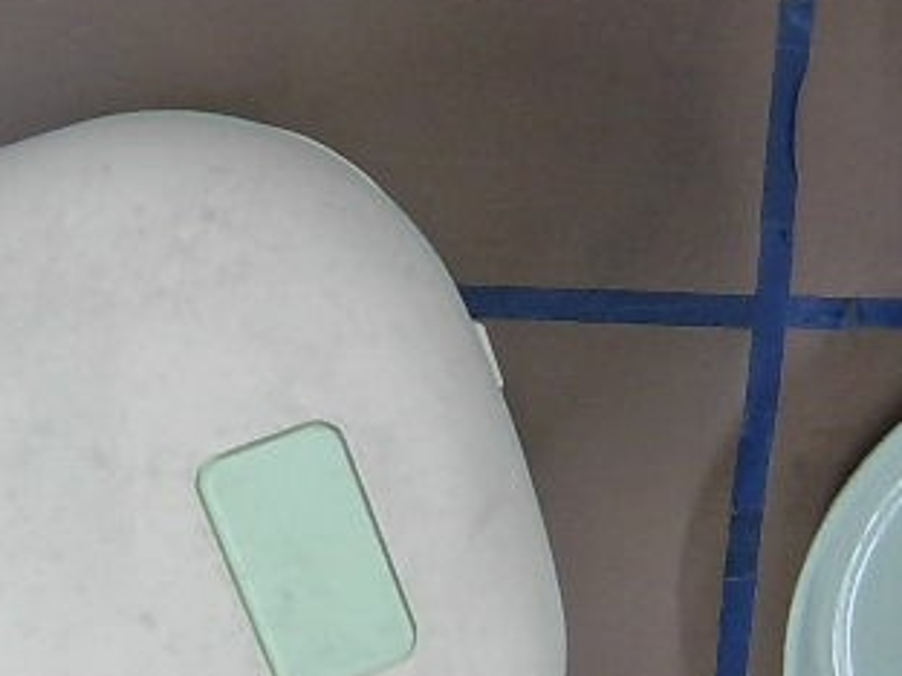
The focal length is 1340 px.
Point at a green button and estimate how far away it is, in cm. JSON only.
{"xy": [284, 498], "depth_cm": 22.4}
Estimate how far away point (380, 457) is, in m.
0.226
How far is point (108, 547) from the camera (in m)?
0.225
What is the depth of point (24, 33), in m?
0.391
